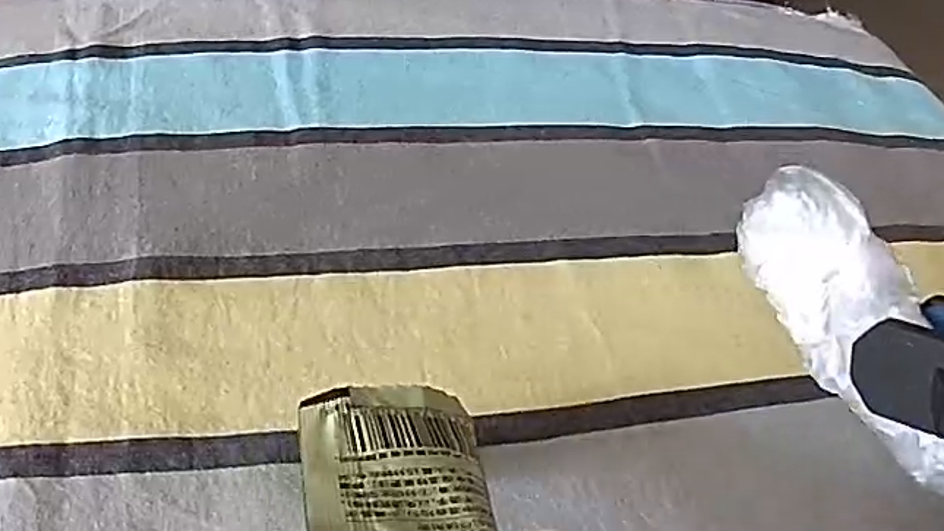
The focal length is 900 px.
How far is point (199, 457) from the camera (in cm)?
17.1
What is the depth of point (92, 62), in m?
0.26
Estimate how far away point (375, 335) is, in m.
0.20
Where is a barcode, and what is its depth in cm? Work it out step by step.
Position in the image: (373, 430)
Opposite edges: (341, 432), (469, 432)
Span in the image = 469 - 341 = 128 px
Real span ≈ 1.8 cm
Depth = focal length * real span / span in the image = 900 * 1.8 / 128 = 12.7 cm
